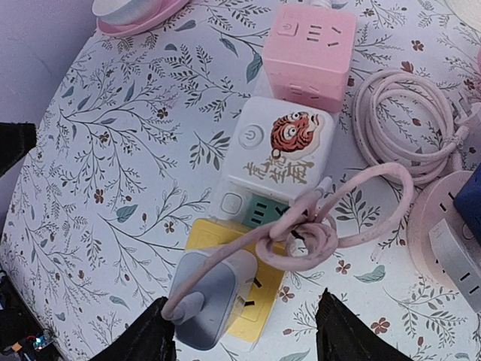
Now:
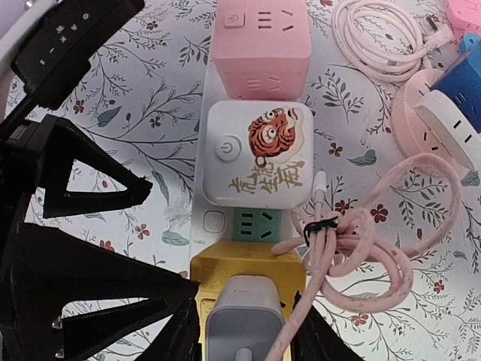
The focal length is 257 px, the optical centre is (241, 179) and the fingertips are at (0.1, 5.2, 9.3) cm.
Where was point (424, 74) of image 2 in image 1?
[450, 180]
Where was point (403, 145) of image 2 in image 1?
[416, 259]
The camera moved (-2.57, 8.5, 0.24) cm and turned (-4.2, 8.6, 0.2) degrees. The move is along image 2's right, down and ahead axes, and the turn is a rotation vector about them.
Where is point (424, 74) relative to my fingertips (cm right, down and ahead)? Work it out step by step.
Same point in image 1: (450, 180)
Lens distortion: too large to triangulate
Depth by eye: about 18.2 cm
Right of the camera: about 16.9 cm
Down from the camera: about -9.7 cm
Offset = (right, down, depth) - fingertips = (16.9, -9.7, 18.2) - (0.1, 5.2, 9.3) = (16.8, -14.9, 8.9) cm
Would closing now pinch that exact spot? no
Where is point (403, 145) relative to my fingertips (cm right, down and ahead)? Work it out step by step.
Same point in image 1: (416, 259)
Lens distortion: too large to triangulate
Depth by eye: about 19.4 cm
Right of the camera: about 14.3 cm
Down from the camera: about -3.0 cm
Offset = (right, down, depth) - fingertips = (14.3, -3.0, 19.4) - (0.1, 5.2, 9.3) = (14.2, -8.2, 10.1) cm
Would closing now pinch that exact spot? no
